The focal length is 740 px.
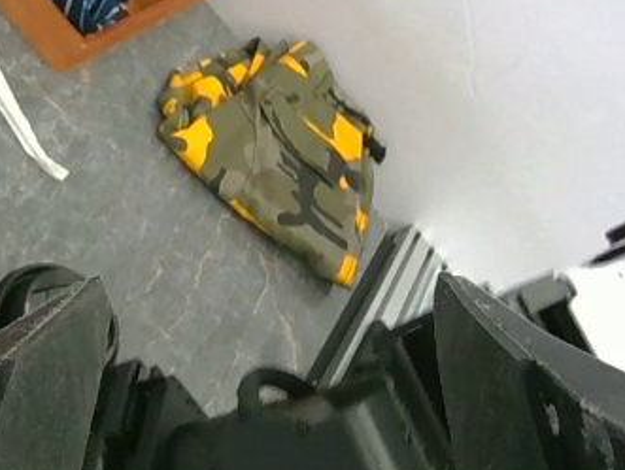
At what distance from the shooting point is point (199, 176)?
2.500 feet

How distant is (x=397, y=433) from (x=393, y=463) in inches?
0.76

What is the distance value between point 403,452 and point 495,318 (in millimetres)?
167

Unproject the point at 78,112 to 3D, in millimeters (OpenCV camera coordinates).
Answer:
(-221, -116, 682)

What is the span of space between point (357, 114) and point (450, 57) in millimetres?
139

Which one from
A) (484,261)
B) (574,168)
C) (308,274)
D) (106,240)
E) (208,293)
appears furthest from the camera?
(484,261)

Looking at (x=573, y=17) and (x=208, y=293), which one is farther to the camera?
(x=573, y=17)

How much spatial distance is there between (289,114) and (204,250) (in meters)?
0.229

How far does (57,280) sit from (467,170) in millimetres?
641

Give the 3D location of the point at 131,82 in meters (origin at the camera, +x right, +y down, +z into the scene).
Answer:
(-0.188, -0.159, 0.753)

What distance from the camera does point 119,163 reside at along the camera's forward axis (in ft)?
2.273

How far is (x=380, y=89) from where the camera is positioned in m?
0.958

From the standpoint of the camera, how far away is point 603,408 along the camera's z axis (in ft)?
0.277

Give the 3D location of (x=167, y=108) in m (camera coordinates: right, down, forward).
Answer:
(-0.150, -0.131, 0.752)

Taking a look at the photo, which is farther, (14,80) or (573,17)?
(573,17)

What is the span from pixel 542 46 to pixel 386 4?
0.192 meters

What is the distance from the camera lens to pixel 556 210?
959 mm

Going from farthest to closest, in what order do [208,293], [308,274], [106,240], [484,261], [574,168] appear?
[484,261]
[574,168]
[308,274]
[208,293]
[106,240]

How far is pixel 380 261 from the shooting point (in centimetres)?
95.2

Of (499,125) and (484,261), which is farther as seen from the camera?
(484,261)

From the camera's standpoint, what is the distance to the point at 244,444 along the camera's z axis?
26.2 cm

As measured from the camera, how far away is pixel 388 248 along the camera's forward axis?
0.981 meters

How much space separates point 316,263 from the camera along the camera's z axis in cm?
79.9
